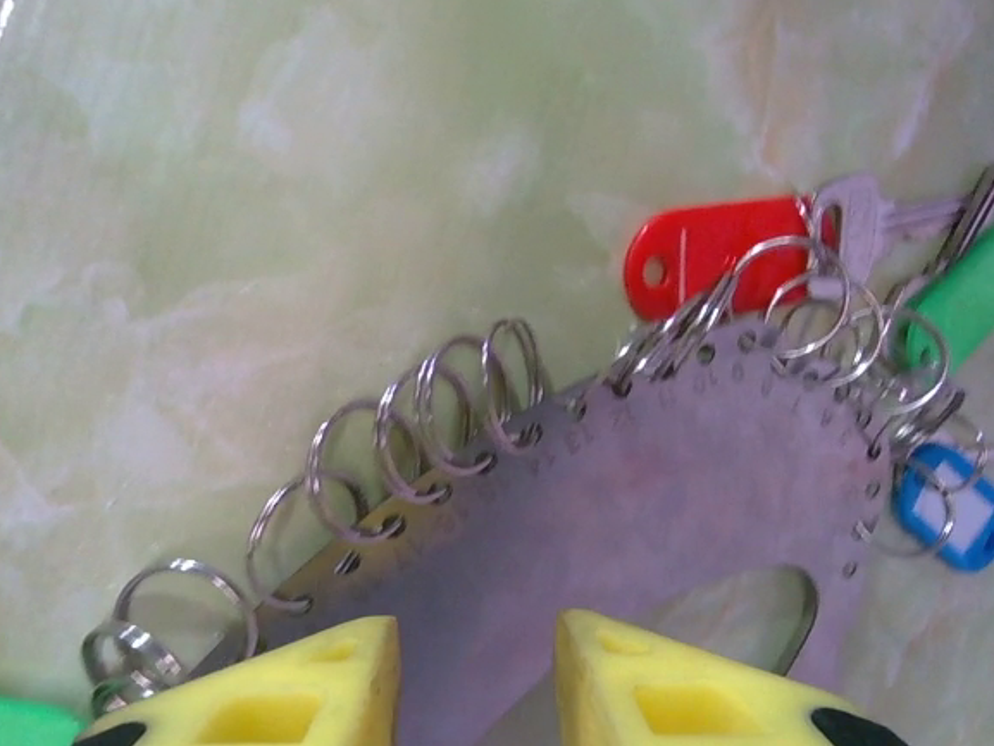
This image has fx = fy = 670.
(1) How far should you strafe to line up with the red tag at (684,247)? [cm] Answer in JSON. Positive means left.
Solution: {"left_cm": -4.0}
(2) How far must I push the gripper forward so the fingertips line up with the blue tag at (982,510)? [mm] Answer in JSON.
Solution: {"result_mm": 70}
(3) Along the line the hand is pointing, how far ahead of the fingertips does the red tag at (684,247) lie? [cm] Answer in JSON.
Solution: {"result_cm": 5.7}
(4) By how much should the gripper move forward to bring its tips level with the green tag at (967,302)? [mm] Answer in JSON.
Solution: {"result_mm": 77}
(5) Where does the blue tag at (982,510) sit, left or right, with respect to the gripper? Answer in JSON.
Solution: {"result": "right"}
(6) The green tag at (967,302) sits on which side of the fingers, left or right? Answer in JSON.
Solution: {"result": "right"}
